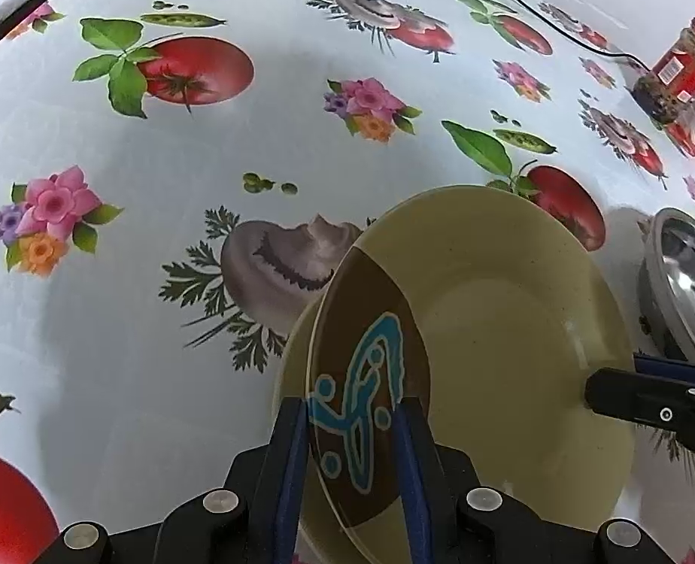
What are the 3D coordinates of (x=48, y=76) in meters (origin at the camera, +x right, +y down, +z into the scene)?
(-0.169, -0.118, 0.203)

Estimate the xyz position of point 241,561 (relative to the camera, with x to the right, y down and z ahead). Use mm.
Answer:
(-18, 46, 65)

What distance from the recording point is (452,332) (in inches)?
6.23

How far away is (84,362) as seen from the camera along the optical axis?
15.0 centimetres

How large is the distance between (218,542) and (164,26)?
0.291 metres

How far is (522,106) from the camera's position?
32.1cm

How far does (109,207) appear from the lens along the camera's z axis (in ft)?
0.595

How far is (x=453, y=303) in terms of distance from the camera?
16.1 centimetres

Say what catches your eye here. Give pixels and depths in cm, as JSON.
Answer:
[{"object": "red-labelled jar", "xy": [686, 69], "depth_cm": 37.1}, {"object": "flowered tablecloth", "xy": [88, 280], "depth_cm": 16.5}, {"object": "vegetable-print tablecloth", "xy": [125, 242], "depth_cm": 17.7}, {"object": "beige plate", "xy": [502, 317], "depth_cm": 16.8}]

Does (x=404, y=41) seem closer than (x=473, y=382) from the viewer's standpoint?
No

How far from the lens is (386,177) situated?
0.777 ft

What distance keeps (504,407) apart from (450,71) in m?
0.253

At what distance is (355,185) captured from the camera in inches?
8.95

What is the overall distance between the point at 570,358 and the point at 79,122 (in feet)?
0.836

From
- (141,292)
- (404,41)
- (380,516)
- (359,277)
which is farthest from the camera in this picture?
(404,41)

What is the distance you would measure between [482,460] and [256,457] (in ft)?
0.285

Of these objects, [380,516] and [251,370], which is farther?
[251,370]

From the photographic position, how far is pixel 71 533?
0.063m
